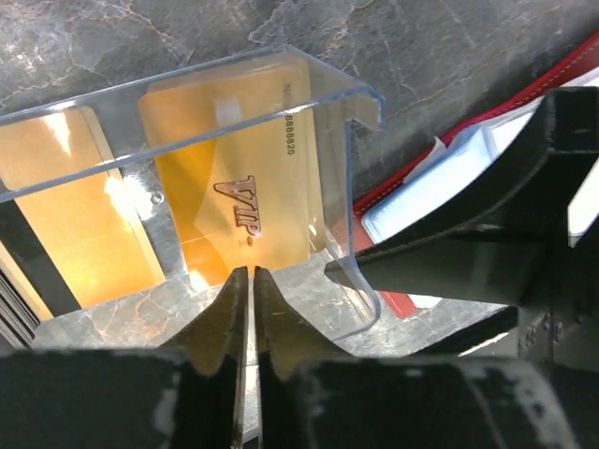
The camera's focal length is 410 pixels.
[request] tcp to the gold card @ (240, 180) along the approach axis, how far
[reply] 0.026 meters more.
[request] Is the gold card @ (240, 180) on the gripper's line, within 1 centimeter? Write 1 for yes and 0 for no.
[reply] 0
